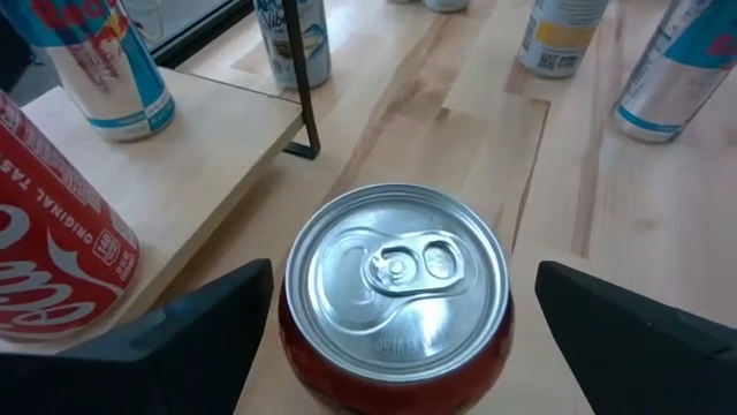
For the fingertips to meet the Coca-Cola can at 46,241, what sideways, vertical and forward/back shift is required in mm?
left: 124 mm, up: 1 mm and forward: 20 mm
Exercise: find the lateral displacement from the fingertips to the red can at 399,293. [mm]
left: 4 mm
